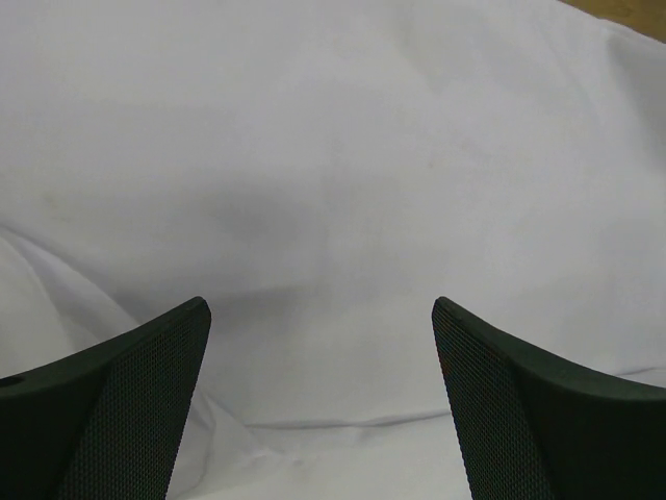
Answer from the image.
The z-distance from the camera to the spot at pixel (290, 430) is 20.6 cm.
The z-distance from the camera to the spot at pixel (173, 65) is 17.1 cm.
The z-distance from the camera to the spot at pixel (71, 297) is 16.4 cm.
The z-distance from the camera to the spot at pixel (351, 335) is 21.5 cm.
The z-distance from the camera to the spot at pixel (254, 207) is 18.9 cm.
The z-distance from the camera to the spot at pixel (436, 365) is 23.9 cm.
